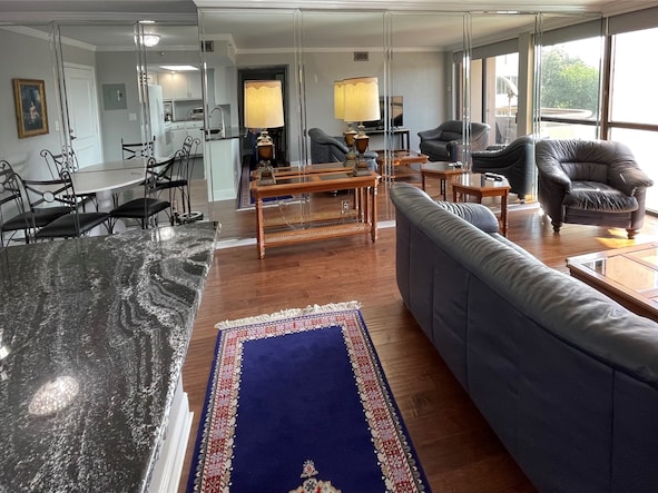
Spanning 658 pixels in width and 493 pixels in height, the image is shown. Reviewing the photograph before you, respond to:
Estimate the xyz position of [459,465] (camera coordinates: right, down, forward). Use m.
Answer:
(0.51, 0.86, 2.02)

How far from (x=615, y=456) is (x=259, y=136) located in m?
4.20

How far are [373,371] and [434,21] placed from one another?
4.28 meters

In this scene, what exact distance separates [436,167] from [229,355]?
3857mm

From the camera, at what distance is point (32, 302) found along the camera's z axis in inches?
53.1

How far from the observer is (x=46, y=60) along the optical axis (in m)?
5.34

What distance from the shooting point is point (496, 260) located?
1.88 metres

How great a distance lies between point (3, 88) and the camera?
5300 mm

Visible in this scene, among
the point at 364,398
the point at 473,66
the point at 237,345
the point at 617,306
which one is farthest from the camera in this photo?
the point at 473,66

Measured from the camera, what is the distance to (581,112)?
20.6 feet

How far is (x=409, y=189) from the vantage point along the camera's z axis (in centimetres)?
322

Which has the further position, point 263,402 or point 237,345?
point 237,345

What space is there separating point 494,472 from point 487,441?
0.18m

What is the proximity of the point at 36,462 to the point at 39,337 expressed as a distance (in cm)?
46

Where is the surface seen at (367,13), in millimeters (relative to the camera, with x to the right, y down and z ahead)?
(393, -2345, 5225)

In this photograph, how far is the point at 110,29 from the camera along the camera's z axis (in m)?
5.37

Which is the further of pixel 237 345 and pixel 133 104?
pixel 133 104

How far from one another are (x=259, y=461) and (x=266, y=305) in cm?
164

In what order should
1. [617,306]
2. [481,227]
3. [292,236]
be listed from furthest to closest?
[292,236]
[481,227]
[617,306]

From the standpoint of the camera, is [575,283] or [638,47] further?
[638,47]

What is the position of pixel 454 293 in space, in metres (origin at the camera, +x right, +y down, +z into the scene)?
(0.56, 0.21, 2.30)

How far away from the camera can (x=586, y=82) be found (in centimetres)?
615

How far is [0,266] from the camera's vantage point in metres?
1.67
